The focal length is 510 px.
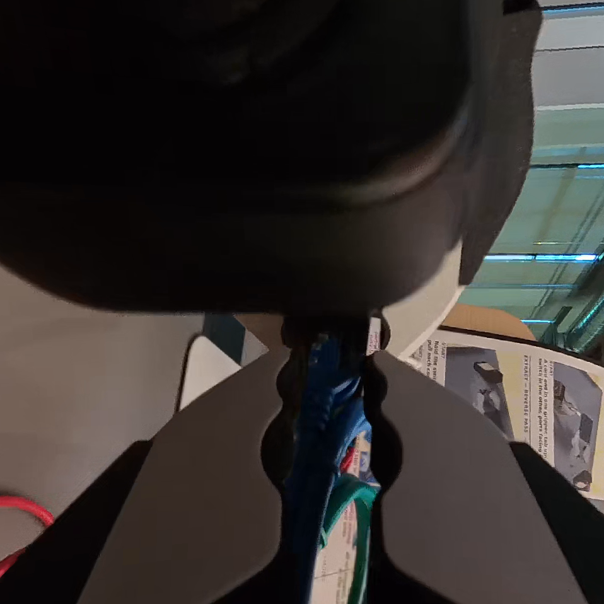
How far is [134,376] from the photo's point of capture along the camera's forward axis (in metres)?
0.412

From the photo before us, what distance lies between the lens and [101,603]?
6.3 centimetres

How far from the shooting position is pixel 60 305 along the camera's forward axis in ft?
1.100

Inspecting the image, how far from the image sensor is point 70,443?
33.6cm

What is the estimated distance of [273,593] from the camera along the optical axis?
6.6 cm

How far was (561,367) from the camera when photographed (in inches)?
19.78

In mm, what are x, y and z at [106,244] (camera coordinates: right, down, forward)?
(-15, -4, 43)

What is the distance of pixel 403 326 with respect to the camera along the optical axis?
0.167 m

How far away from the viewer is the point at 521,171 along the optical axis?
0.128m

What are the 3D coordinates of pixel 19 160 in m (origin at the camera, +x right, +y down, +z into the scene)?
(-0.019, -0.009, 0.039)

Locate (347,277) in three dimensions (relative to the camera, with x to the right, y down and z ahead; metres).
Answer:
(0.004, -0.001, 0.044)

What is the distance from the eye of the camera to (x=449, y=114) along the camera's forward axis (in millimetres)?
36
